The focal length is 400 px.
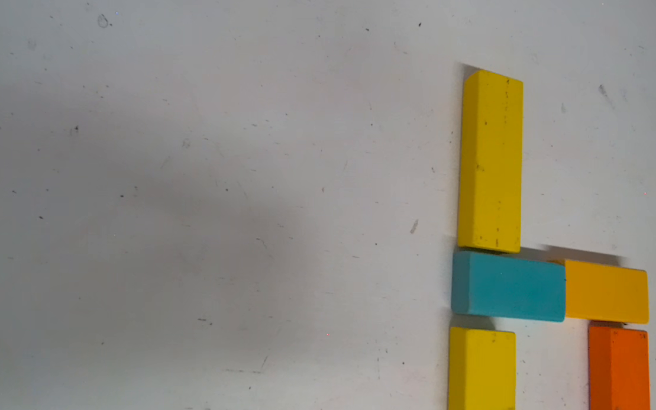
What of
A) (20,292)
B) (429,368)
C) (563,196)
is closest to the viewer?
(20,292)

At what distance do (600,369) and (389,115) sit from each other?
0.582 ft

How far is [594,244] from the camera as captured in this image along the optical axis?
239 millimetres

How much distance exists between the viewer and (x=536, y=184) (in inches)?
9.26

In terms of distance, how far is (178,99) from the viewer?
186 mm

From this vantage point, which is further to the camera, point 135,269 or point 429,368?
point 429,368

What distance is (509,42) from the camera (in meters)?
0.249

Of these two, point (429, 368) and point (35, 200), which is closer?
point (35, 200)

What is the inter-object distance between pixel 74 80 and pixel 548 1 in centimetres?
27.4

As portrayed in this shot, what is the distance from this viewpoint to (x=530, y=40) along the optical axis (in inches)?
10.04

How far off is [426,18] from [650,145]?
0.176 m

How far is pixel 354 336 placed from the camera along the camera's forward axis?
187 mm

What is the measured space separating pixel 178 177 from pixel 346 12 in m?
0.120

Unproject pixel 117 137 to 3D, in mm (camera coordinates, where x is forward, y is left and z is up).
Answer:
(175, 90, 26)

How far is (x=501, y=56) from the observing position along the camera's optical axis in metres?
0.246

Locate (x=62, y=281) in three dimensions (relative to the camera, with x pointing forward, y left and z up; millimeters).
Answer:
(158, 106, -29)

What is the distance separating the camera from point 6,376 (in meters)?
0.147

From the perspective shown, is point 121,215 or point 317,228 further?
point 317,228

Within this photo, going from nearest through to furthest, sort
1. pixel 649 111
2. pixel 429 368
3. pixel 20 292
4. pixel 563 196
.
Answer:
1. pixel 20 292
2. pixel 429 368
3. pixel 563 196
4. pixel 649 111

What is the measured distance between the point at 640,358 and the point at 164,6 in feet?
0.989

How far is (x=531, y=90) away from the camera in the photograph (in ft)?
0.812

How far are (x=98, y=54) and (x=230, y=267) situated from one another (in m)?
0.103

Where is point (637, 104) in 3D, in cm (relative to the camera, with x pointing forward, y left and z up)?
(27.2, -20.9, 6.2)
